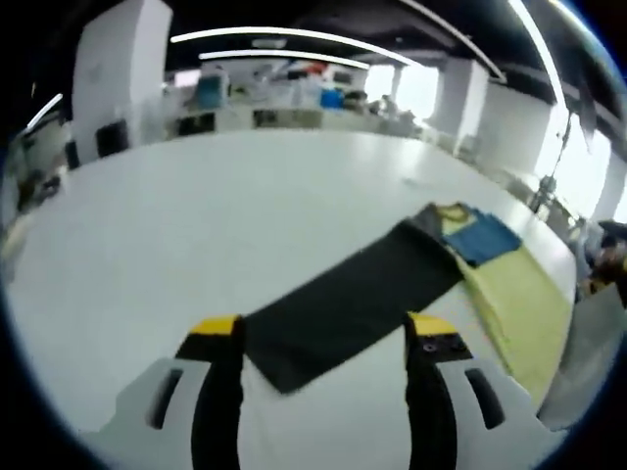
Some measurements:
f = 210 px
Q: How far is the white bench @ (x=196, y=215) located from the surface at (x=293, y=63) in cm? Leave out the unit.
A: 635.3
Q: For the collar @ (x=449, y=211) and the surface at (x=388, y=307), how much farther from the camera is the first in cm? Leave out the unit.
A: 20.3
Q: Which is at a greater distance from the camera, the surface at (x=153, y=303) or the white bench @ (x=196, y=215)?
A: white bench @ (x=196, y=215)
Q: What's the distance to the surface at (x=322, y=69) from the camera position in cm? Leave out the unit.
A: 474.9
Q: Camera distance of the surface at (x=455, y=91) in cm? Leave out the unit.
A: 301.4
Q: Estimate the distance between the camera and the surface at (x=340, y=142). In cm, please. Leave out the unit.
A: 75.9
